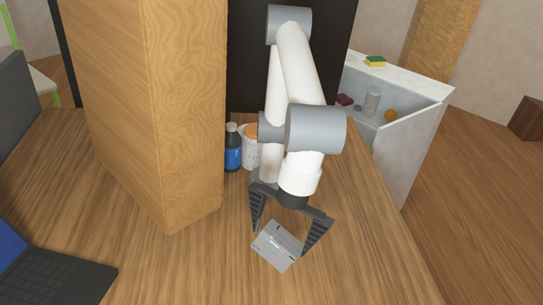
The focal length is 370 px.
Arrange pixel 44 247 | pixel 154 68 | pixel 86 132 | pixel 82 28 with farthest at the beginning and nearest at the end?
1. pixel 86 132
2. pixel 44 247
3. pixel 82 28
4. pixel 154 68

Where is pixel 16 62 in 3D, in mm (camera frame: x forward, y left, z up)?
(1102, 763, 271)

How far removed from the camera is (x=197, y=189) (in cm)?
85.7

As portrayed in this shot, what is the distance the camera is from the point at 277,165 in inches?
38.02

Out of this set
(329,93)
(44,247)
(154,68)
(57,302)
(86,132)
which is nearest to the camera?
(154,68)

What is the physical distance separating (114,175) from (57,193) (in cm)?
14.3

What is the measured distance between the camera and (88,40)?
2.506 ft

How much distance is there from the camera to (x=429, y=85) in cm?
176.1

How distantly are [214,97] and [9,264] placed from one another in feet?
1.769

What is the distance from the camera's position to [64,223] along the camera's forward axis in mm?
871

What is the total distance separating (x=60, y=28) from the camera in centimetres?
133.3

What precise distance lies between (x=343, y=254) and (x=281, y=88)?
1.374ft

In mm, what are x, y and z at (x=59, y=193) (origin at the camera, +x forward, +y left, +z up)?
(943, 543, -106)

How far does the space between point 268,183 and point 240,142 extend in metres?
0.137

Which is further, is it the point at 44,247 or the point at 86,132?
the point at 86,132

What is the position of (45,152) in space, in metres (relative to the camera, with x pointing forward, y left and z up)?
(1.063, 0.652, -0.001)

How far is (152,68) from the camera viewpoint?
2.014 ft

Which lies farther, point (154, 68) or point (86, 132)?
point (86, 132)

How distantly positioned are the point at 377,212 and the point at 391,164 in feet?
2.294

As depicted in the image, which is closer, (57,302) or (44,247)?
(57,302)

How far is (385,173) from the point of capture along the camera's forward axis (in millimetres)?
1657

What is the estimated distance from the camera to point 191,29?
24.81 inches

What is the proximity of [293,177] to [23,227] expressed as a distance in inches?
26.35
